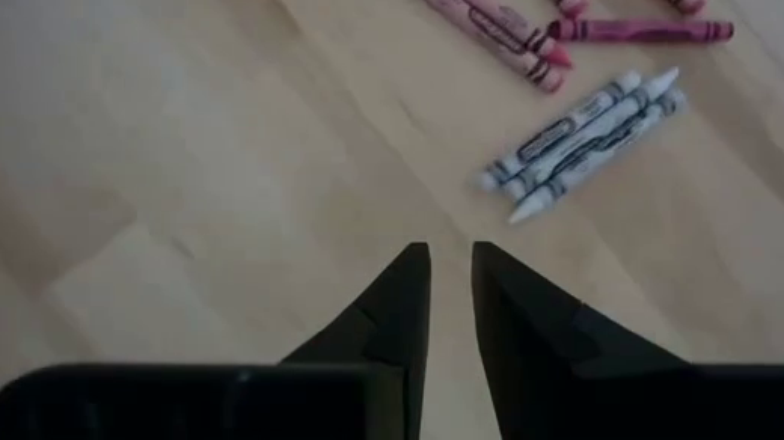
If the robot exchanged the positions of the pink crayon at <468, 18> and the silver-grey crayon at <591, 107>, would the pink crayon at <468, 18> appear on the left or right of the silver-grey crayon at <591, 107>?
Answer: right
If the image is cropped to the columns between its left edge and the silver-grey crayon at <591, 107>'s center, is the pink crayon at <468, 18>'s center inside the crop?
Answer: yes
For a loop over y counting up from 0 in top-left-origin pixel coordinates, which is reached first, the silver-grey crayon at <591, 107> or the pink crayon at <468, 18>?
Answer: the pink crayon
